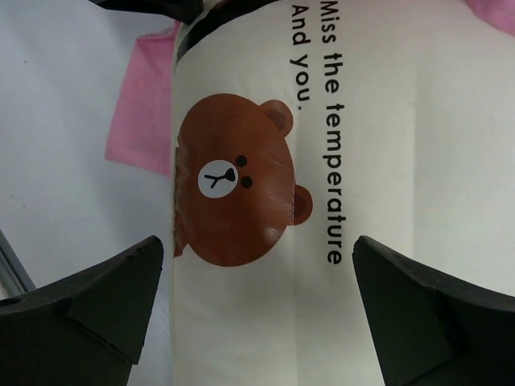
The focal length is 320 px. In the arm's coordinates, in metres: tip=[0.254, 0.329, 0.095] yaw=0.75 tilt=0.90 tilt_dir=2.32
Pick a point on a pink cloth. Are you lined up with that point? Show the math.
Pink cloth: pixel (140, 132)
Going straight down, the gripper lands at: (257, 243)
Gap right in the image ≈ -0.095 m
Gap up in the image ≈ 0.082 m
Image right, in the arm's axes = (cos(yaw), sin(yaw)) = (cos(0.75), sin(0.75)) = (0.732, 0.682)
Image up, in the arm's axes = (-sin(yaw), cos(yaw)) = (-0.682, 0.732)
Move = gap right · image right + gap up · image up = -0.095 · (0.732, 0.682) + 0.082 · (-0.682, 0.732) = (-0.125, -0.005) m
Target = tip + move = (0.254, 0.329) + (-0.125, -0.005) = (0.129, 0.324) m
Length of the move = √((-0.125)² + (-0.005)²) = 0.125 m
Lined up (within 0.02 m)? 0.125 ≥ 0.02, so no
